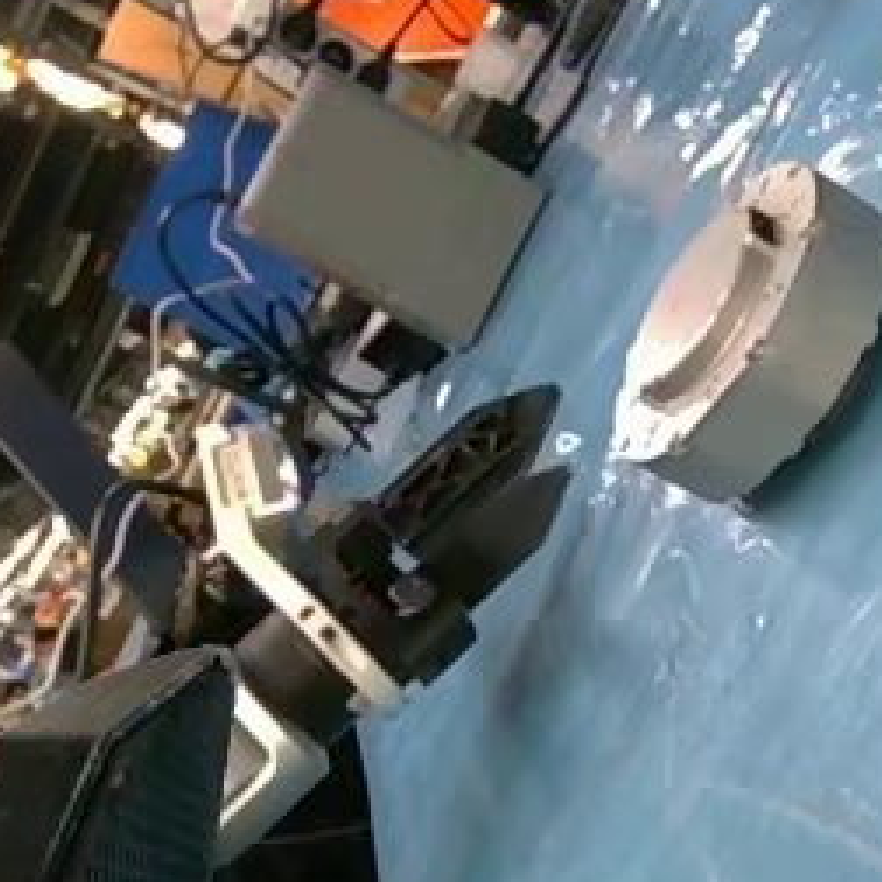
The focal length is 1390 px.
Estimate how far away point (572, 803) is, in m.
0.390
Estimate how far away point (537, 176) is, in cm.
94.7
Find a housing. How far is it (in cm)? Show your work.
Location: (768, 323)
Edges: (669, 481), (839, 183)
Size in the image = √((839 - 669)² + (481 - 183)²) = 343 px
True size ≈ 8.4 cm
Depth = focal length × true size / size in the image = 1390 × 8.4 / 343 = 34.0 cm
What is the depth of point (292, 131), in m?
0.843
